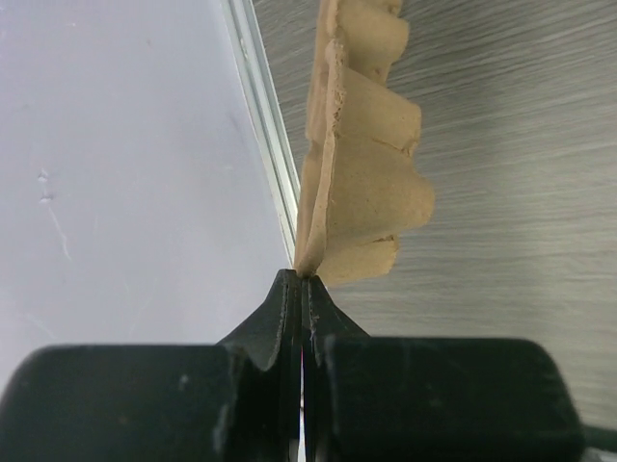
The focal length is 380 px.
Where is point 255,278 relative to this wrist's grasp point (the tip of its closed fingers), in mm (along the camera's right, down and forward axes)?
(-52, 29, 245)

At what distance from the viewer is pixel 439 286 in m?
0.301

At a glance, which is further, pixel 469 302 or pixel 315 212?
pixel 469 302

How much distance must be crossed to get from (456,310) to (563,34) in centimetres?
19.6

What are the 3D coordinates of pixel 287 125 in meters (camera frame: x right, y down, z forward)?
(-0.019, -0.093, 0.327)

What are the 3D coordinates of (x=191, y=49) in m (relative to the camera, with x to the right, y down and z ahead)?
(-0.105, -0.164, 0.335)

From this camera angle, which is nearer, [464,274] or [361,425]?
[361,425]

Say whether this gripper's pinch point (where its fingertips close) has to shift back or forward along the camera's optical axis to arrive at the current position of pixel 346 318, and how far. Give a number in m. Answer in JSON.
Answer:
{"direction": "back", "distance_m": 0.053}

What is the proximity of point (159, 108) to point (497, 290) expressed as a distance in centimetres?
30.0

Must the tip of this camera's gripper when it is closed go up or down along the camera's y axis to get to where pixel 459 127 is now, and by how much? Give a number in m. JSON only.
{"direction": "up", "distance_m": 0.089}

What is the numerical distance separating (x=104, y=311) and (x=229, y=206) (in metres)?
0.146

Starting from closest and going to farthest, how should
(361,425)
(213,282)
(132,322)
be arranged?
(361,425) → (132,322) → (213,282)

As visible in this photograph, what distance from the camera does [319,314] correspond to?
0.098 meters

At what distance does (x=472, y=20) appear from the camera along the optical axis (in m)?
0.229

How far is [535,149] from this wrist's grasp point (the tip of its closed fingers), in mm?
181

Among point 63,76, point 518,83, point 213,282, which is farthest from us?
point 213,282

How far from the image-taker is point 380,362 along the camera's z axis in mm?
33

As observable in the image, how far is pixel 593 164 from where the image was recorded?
220mm

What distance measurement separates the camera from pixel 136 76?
0.293 meters

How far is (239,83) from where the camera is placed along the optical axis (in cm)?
37.8

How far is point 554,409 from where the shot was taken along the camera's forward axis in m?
0.031

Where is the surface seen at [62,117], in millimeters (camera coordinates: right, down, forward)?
(-165, -77, 250)

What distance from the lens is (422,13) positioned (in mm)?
243

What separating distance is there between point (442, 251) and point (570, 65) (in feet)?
0.464

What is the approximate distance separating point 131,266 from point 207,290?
0.250 ft

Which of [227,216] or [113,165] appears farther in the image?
[227,216]

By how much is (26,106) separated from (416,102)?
254 millimetres
